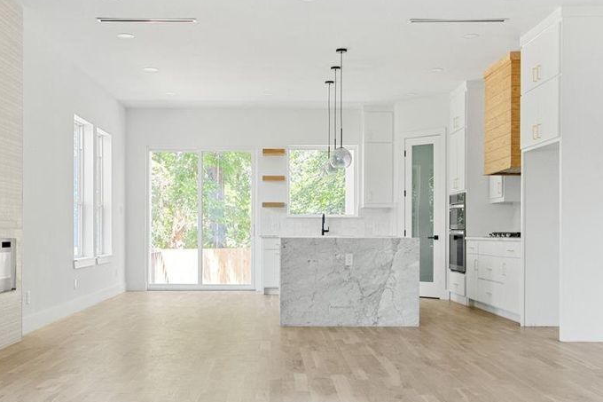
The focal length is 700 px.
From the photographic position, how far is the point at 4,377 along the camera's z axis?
4.20 metres

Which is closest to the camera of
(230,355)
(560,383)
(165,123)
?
(560,383)

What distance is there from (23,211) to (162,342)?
1725mm

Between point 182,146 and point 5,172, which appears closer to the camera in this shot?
point 5,172

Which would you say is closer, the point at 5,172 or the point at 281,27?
the point at 5,172

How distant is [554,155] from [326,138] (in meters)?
4.68

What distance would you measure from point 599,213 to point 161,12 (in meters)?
4.01

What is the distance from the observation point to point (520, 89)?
697cm

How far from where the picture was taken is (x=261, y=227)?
424 inches

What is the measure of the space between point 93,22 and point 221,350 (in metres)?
3.13

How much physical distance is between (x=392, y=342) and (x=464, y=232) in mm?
3343

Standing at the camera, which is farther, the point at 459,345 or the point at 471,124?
the point at 471,124

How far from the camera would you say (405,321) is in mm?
6662

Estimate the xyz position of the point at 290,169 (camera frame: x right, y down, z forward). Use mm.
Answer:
(-176, -500, 10917)

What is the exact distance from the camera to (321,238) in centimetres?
677

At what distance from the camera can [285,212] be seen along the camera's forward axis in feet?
35.5

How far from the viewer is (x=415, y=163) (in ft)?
33.1

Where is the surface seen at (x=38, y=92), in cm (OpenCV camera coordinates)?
(-250, -103, 651)

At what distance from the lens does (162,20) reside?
6067 millimetres

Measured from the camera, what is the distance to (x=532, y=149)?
658 cm

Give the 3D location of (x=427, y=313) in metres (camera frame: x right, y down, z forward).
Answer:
(1.39, 1.25, 7.78)

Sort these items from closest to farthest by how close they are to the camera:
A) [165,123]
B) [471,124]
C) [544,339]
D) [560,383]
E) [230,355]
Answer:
[560,383]
[230,355]
[544,339]
[471,124]
[165,123]

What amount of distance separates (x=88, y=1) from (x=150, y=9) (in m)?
0.51
